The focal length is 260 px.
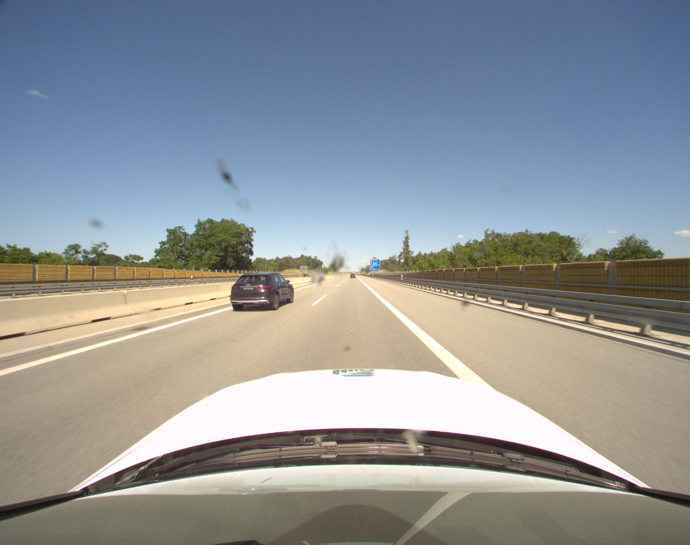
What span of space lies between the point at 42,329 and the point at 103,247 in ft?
142

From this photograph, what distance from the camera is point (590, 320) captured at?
7121 mm

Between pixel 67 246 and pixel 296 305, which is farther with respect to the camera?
pixel 67 246

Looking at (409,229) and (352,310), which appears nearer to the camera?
(352,310)

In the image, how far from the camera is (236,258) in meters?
65.0

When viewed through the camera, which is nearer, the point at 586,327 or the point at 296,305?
the point at 586,327

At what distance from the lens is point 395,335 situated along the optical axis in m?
6.16

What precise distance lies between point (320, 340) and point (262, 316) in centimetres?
415

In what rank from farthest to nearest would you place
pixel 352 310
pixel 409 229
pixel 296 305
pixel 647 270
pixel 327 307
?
pixel 409 229 > pixel 296 305 > pixel 327 307 > pixel 352 310 > pixel 647 270

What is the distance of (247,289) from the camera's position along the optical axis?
8.24 m

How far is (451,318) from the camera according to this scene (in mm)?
8437

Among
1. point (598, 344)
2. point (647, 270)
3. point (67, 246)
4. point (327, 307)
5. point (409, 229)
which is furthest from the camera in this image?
point (409, 229)

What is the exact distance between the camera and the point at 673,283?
6.21m

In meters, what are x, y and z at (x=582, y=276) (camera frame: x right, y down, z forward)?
(7.81, 0.17, 8.67)

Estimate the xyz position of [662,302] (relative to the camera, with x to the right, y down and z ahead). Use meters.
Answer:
(6.59, 0.67, 5.44)

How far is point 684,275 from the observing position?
602 cm

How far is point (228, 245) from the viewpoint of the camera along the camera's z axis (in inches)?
2079

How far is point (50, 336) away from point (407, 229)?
64791 mm

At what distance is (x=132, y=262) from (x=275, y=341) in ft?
153

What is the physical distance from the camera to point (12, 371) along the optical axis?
13.5 feet

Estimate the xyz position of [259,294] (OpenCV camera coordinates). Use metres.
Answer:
(-3.12, 0.82, 8.88)

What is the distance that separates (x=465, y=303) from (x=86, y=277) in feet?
94.9

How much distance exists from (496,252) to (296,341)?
226 ft
